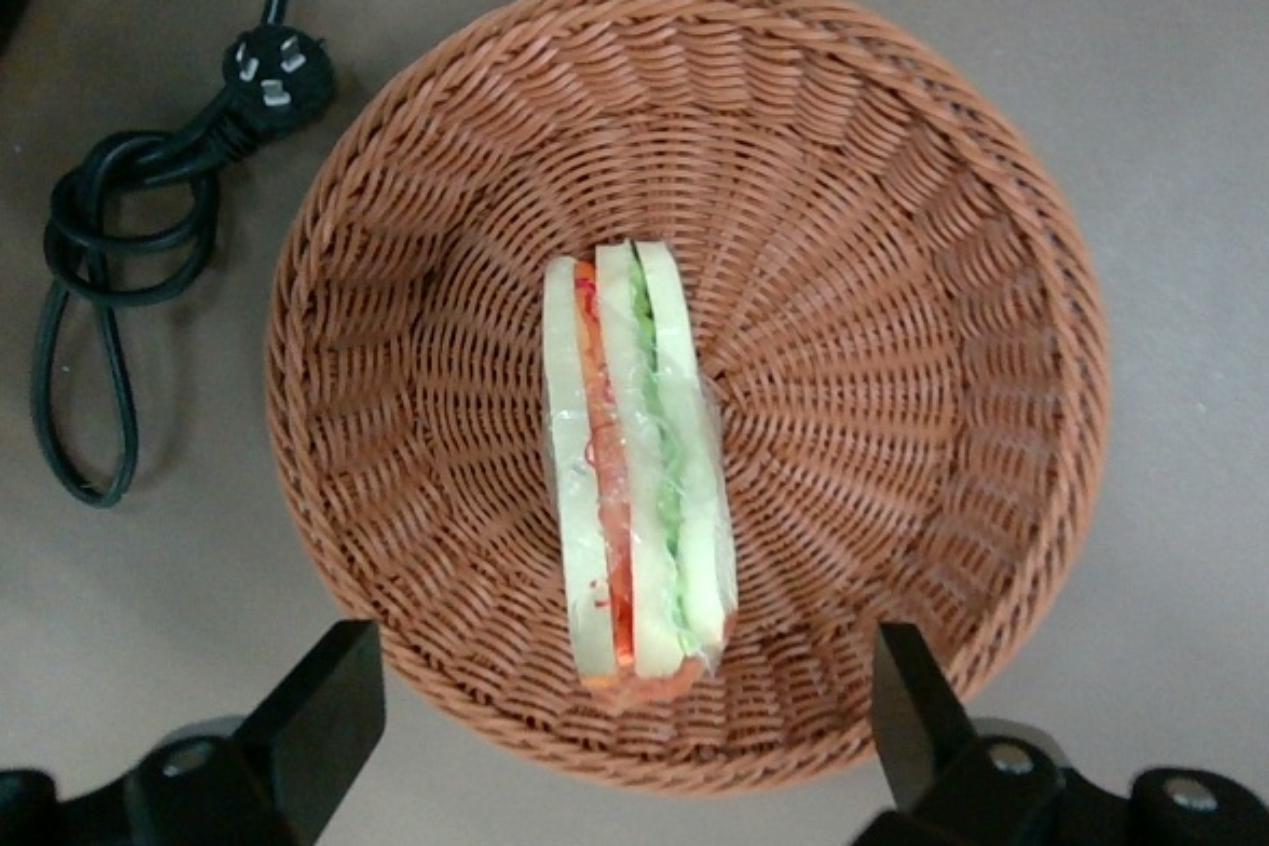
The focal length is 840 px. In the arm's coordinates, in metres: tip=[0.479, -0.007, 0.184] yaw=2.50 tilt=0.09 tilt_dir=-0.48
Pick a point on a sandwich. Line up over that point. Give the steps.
Sandwich: pixel (635, 467)
Where the gripper would land: (680, 489)
Error right in the image ≈ -0.013 m
Error up in the image ≈ 0.006 m
Image right, in the arm's axes = (cos(yaw), sin(yaw)) = (cos(2.50), sin(2.50)) = (-0.801, 0.598)
Image up, in the arm's axes = (-sin(yaw), cos(yaw)) = (-0.598, -0.801)
Move = error right · image right + error up · image up = -0.013 · (-0.801, 0.598) + 0.006 · (-0.598, -0.801) = (0.007, -0.013) m
New position = tip + move = (0.479, -0.007) + (0.007, -0.013) = (0.486, -0.020) m
Length of the move = √(0.007² + (-0.013)²) = 0.015 m
Already lined up (within 0.02 m)? 0.015 < 0.02, so yes
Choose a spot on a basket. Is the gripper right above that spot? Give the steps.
Basket: pixel (907, 335)
Where the gripper would land: (680, 489)
Error right in the image ≈ 0.079 m
Error up in the image ≈ 0.036 m
Image right, in the arm's axes = (cos(yaw), sin(yaw)) = (cos(2.50), sin(2.50)) = (-0.801, 0.598)
Image up, in the arm's axes = (-sin(yaw), cos(yaw)) = (-0.598, -0.801)
Move = error right · image right + error up · image up = 0.079 · (-0.801, 0.598) + 0.036 · (-0.598, -0.801) = (-0.085, 0.018) m
New position = tip + move = (0.479, -0.007) + (-0.085, 0.018) = (0.394, 0.011) m
Length of the move = √((-0.085)² + 0.018²) = 0.087 m
Lined up (within 0.02 m)? 0.087 ≥ 0.02, so no
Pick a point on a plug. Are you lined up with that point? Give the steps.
Plug: pixel (277, 78)
Where the gripper would land: (680, 489)
Error right in the image ≈ -0.154 m
Error up in the image ≈ 0.131 m
Image right, in the arm's axes = (cos(yaw), sin(yaw)) = (cos(2.50), sin(2.50)) = (-0.801, 0.598)
Image up, in the arm's axes = (-sin(yaw), cos(yaw)) = (-0.598, -0.801)
Move = error right · image right + error up · image up = -0.154 · (-0.801, 0.598) + 0.131 · (-0.598, -0.801) = (0.045, -0.197) m
New position = tip + move = (0.479, -0.007) + (0.045, -0.197) = (0.524, -0.204) m
Length of the move = √(0.045² + (-0.197)²) = 0.202 m
Lined up (within 0.02 m)? 0.202 ≥ 0.02, so no
